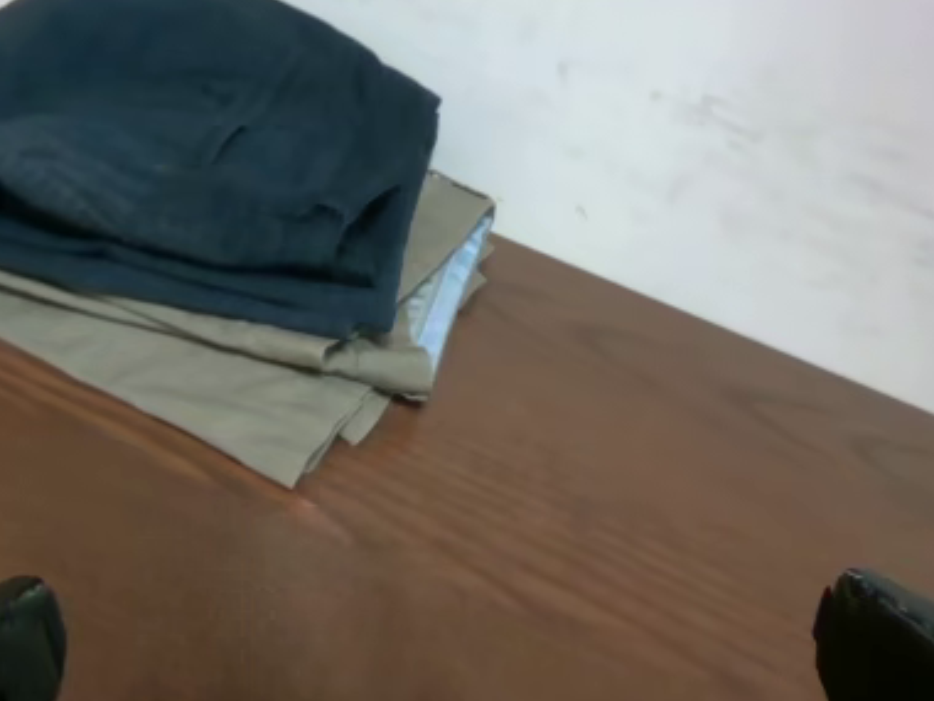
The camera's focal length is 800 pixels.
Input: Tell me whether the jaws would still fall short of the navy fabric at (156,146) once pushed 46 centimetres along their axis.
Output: no
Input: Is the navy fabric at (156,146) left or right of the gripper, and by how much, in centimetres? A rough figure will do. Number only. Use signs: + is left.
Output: 15
